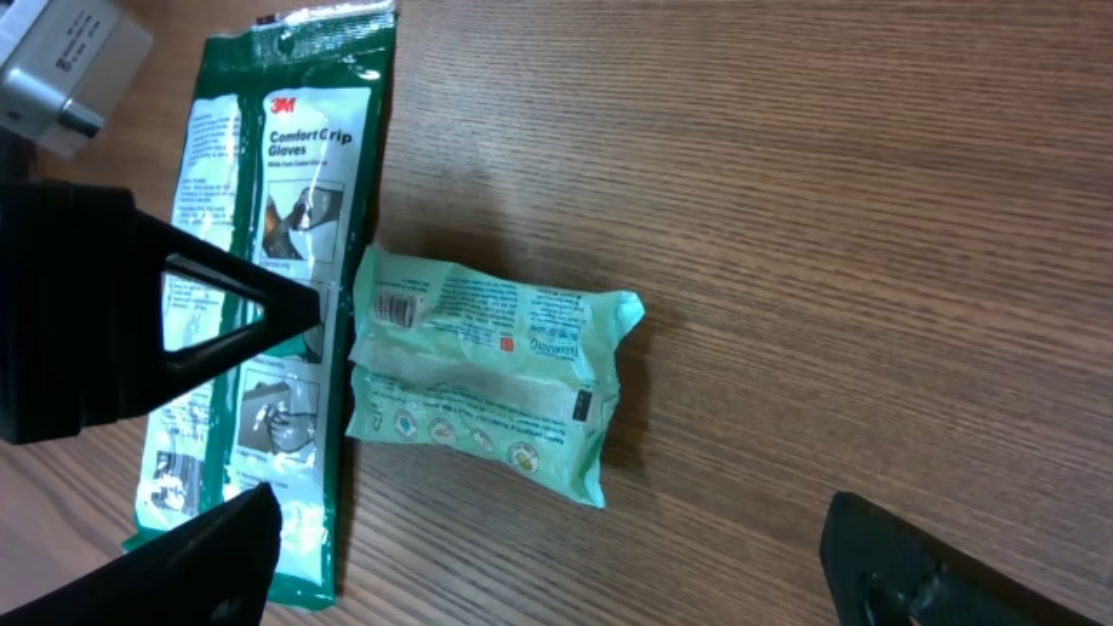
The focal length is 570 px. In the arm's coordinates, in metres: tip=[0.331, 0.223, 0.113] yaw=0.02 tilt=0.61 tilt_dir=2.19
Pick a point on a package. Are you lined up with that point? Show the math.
Package: at (484, 374)
Spot straight below the gripper: (676, 424)
Error right in the image ≈ -0.068 m
Error up in the image ≈ 0.018 m
Image right, in the arm's axes = (cos(yaw), sin(yaw)) = (cos(0.02), sin(0.02)) = (1.000, 0.020)
Image up, in the arm's axes = (-sin(yaw), cos(yaw)) = (-0.020, 1.000)
Move = error right × image right + error up × image up = -0.068 × (1.000, 0.020) + 0.018 × (-0.020, 1.000) = (-0.068, 0.017) m
New position = tip + move = (0.331, 0.223) + (-0.068, 0.017) = (0.263, 0.240) m
Length of the move = √((-0.068)² + 0.017²) = 0.070 m
Lined up (within 0.02 m)? 0.070 ≥ 0.02, so no
